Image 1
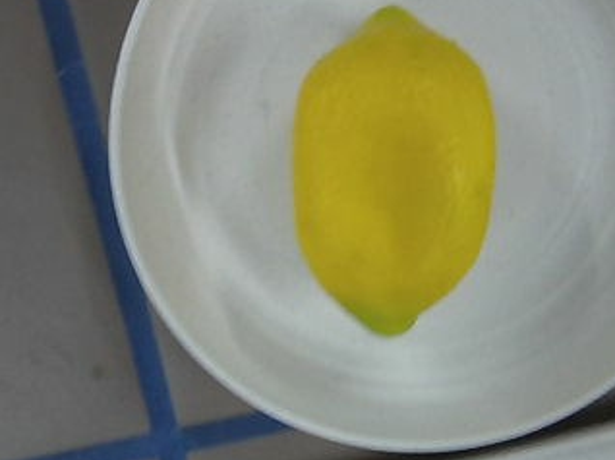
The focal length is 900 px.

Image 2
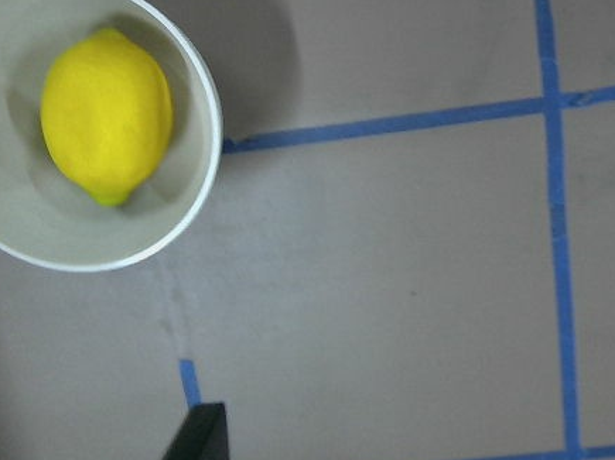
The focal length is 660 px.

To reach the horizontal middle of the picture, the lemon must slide right.
